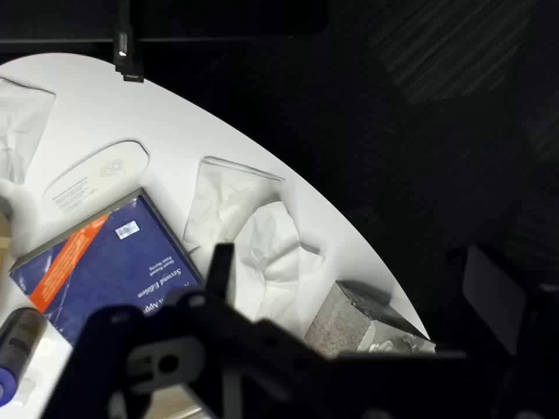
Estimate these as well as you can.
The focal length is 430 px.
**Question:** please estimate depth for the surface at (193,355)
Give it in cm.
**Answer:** 11.2cm

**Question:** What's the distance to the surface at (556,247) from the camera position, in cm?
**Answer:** 178.6cm

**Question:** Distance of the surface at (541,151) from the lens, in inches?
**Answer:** 64.9in

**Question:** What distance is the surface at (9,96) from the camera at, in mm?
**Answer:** 500mm

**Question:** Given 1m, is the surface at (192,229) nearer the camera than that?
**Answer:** yes

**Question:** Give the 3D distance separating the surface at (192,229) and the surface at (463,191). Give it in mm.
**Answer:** 1296mm

